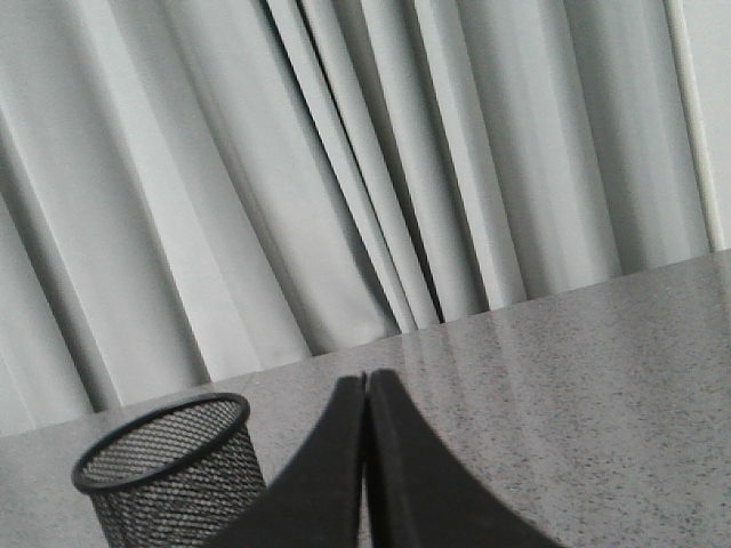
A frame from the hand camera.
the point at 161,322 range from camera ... 0.707 m.
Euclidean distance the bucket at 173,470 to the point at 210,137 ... 0.491 m.
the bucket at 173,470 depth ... 0.255 m.
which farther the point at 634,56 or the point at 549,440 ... The point at 634,56.
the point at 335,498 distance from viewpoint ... 0.070 m.
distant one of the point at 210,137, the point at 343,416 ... The point at 210,137.
